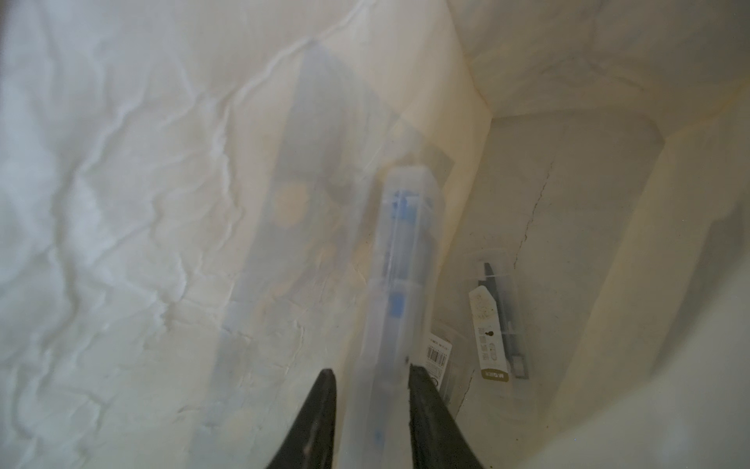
<question>Left or right: which way must the jaws travel to line up with the canvas bag located at x=121, y=203?</question>
<answer>left</answer>
<question>Determine, in the wrist camera frame, whether the TCP must shift up or down to point straight at the canvas bag located at x=121, y=203.</question>
<answer>up</answer>
